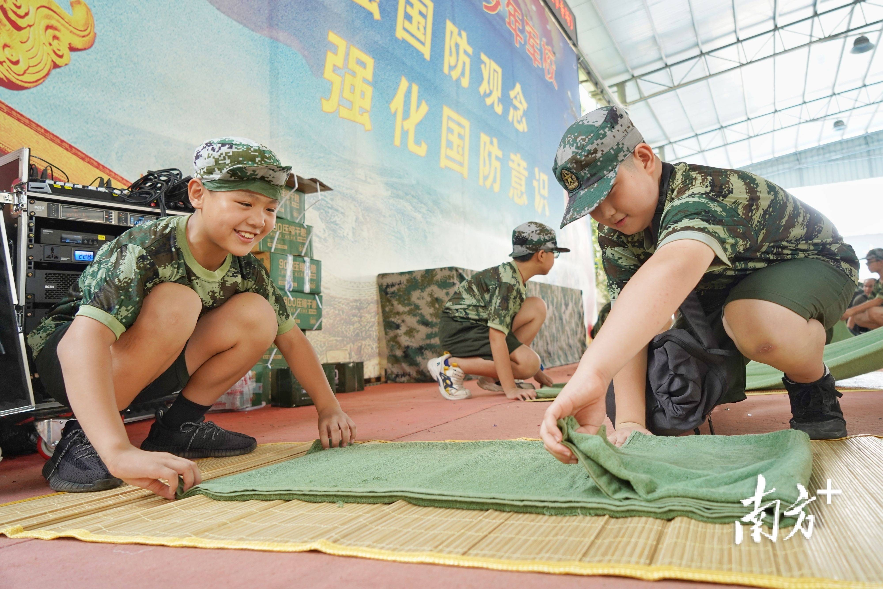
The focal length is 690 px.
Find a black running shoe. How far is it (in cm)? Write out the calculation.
Location: (196, 440)
Opposite edges: (147, 435), (257, 444)
Apparent size = √((257 − 147)² + (444 − 435)²) = 110 px
Physical size ≈ 23.2 cm
Depth = focal length × physical size / apparent size = 690 × 23.2 / 110 = 145.5 cm
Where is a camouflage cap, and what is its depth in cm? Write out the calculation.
Location: (592, 158)
Opposite edges: (561, 225), (617, 107)
Apparent size = √((617 − 561)² + (225 − 107)²) = 131 px
Physical size ≈ 23.1 cm
Depth = focal length × physical size / apparent size = 690 × 23.1 / 131 = 121.7 cm
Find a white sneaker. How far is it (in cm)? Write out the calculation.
Location: (496, 384)
Opposite edges: (479, 383), (535, 387)
Apparent size = √((535 − 479)² + (387 − 383)²) = 56 px
Physical size ≈ 23.0 cm
Depth = focal length × physical size / apparent size = 690 × 23.0 / 56 = 283.4 cm
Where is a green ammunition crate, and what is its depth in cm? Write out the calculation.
Location: (293, 272)
Opposite edges: (254, 256), (321, 283)
Apparent size = √((321 − 254)² + (283 − 256)²) = 72 px
Physical size ≈ 27.1 cm
Depth = focal length × physical size / apparent size = 690 × 27.1 / 72 = 259.7 cm
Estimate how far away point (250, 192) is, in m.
1.28
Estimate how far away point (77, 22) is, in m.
2.10
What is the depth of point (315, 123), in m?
3.03
